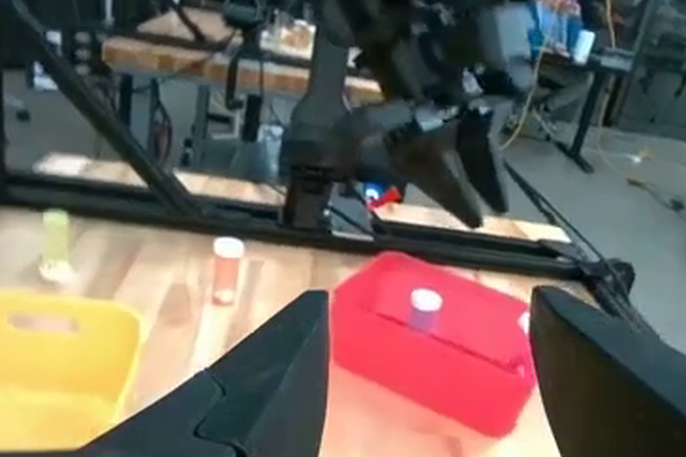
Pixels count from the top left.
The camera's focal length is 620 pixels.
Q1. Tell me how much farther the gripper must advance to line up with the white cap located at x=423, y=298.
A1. 39.7 cm from the fingertips.

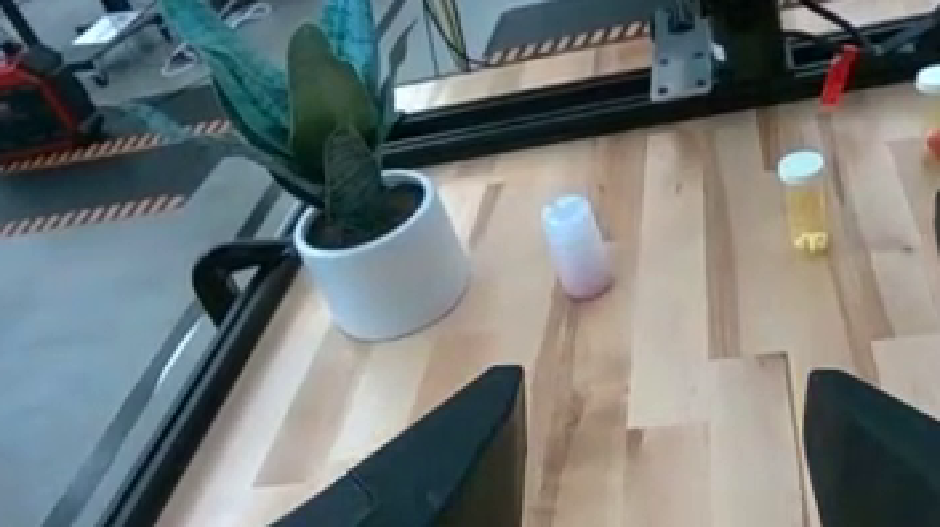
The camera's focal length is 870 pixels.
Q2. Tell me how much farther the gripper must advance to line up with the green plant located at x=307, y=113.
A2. 37.1 cm from the fingertips.

